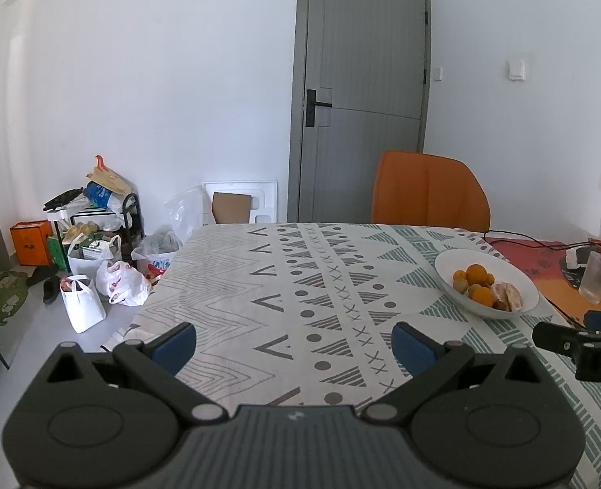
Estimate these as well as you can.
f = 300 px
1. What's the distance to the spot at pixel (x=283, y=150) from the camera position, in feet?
6
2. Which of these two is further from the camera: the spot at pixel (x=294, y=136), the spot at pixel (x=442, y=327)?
spot at pixel (x=294, y=136)
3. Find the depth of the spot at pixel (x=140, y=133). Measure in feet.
5
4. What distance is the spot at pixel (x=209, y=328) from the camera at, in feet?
1
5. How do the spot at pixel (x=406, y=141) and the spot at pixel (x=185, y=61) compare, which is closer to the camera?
spot at pixel (x=185, y=61)
